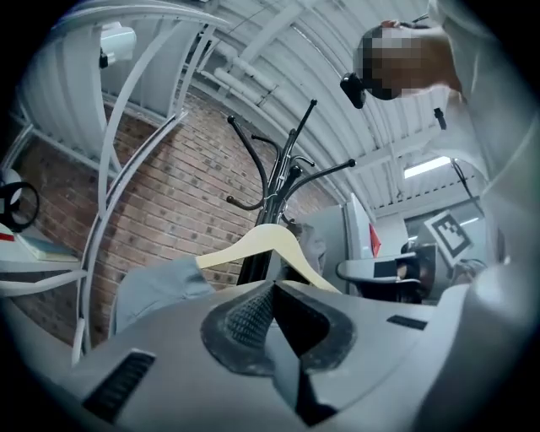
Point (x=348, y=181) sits 174 cm from the camera.
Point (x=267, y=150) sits 113 cm from the camera.
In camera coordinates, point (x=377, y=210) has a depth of 234 cm.
